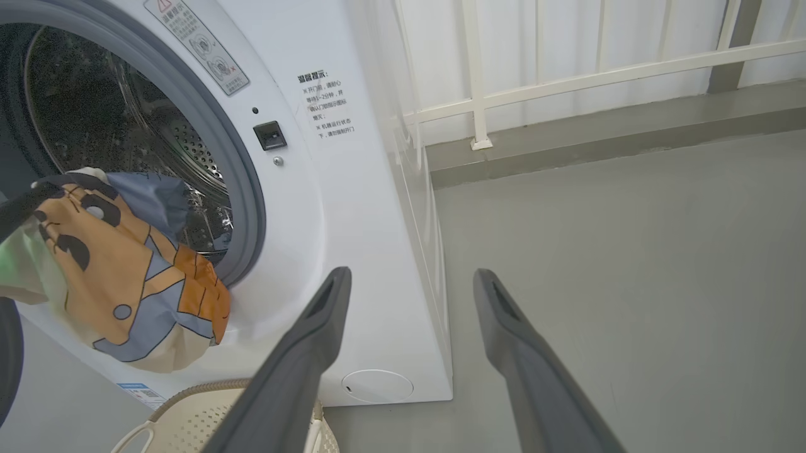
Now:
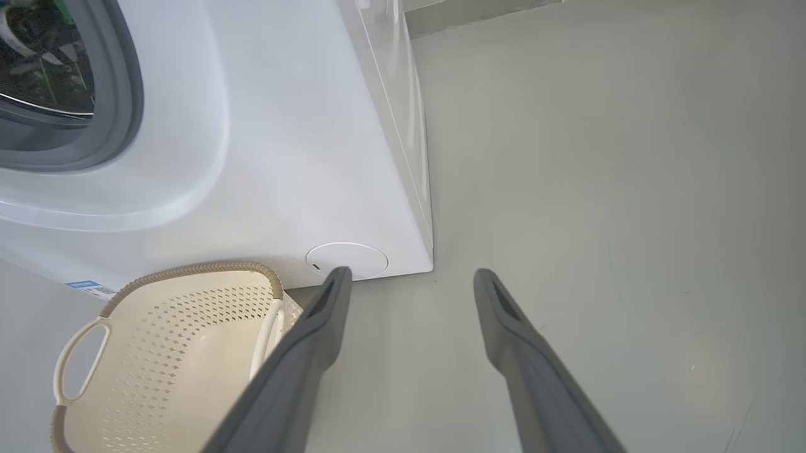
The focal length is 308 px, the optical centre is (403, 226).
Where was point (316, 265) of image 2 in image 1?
[349, 387]
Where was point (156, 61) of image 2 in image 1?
[280, 238]
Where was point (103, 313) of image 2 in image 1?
[152, 418]
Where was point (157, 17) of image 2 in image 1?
[291, 217]
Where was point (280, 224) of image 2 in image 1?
hidden
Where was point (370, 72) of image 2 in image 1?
[417, 253]
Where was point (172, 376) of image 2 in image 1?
out of view
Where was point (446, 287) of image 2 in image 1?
[463, 418]
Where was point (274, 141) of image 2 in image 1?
hidden
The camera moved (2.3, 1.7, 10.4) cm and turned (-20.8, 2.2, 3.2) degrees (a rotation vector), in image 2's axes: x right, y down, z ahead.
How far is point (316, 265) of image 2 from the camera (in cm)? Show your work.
In image 1: (349, 387)
Lens distortion: small
With the camera's turn undone = (349, 387) rotated by (20.8, -2.2, -3.2) degrees = (348, 266)
Disparity in x = 348 - 316 = 32 px
Pixels from centre = 348 - 403 = -55 px
Depth = (focal length · move right - pixels from centre · move ahead) / disparity = (308 · 2.3 - (-55) · 10.4) / 32 = (708.4 - (-572)) / 32 = 1280.4 / 32 = 40.0 cm
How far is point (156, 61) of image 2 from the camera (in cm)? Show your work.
In image 1: (280, 238)
Lens distortion: too large to triangulate
Depth ≈ 20.0 cm
